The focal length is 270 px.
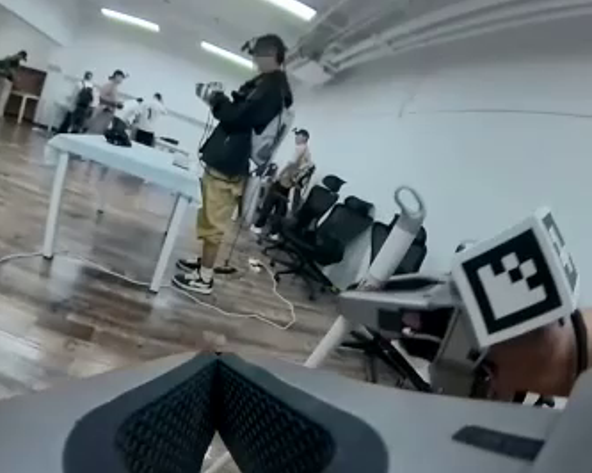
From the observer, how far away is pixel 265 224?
4.086m

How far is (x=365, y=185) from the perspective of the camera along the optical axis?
322.8 cm

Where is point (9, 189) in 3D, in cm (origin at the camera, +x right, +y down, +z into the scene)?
(-241.2, -39.4, 144.2)

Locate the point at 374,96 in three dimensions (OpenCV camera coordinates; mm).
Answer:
(1124, -1835, 3467)

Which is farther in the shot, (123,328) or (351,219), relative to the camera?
(351,219)

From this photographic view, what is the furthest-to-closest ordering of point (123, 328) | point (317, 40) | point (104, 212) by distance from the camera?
point (317, 40) → point (104, 212) → point (123, 328)

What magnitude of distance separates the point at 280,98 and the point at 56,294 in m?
1.648

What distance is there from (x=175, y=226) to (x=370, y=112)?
10.215 ft

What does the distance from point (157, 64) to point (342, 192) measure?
4633 mm

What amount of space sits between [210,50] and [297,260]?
4786 mm

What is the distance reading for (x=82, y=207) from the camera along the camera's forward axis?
6.388ft

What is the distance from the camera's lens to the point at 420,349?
239mm

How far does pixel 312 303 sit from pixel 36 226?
7.766 feet

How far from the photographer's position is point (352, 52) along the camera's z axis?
314.2cm

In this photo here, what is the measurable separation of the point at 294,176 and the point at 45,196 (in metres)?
2.996

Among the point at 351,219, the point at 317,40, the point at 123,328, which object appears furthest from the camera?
the point at 317,40

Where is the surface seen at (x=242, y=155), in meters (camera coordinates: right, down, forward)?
(-0.302, -0.483, 1.535)

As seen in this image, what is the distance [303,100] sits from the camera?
5410 mm

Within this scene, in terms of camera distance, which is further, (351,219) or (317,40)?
(317,40)

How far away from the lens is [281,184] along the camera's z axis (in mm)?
3736

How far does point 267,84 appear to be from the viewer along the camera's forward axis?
1.448m

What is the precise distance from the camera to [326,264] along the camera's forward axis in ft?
9.353

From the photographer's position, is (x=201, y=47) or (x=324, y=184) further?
(x=201, y=47)
